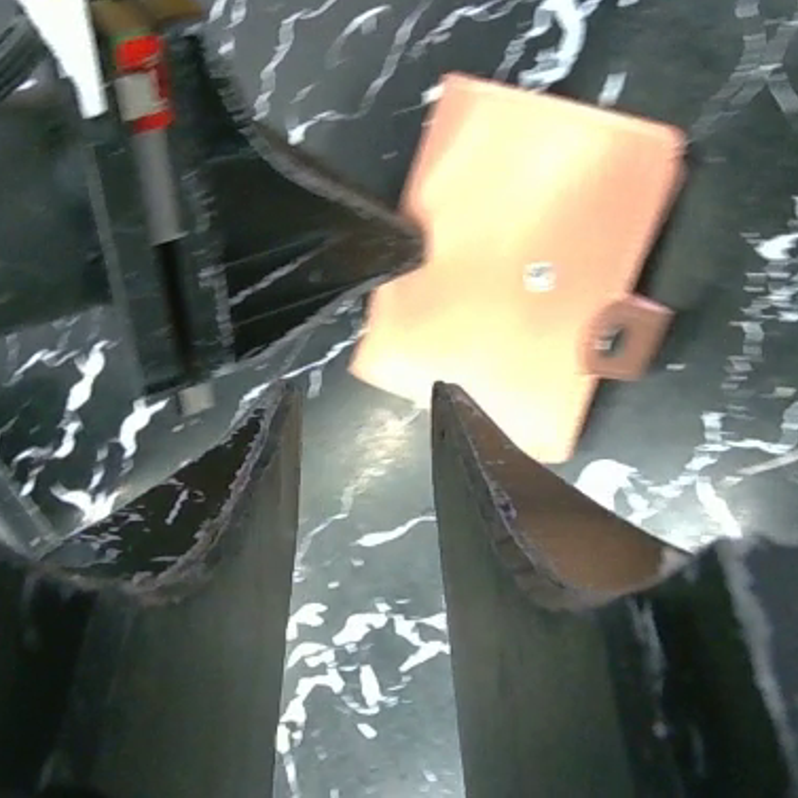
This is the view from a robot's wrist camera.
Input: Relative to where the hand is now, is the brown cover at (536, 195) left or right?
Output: right
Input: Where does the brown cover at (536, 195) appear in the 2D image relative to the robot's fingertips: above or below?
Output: above
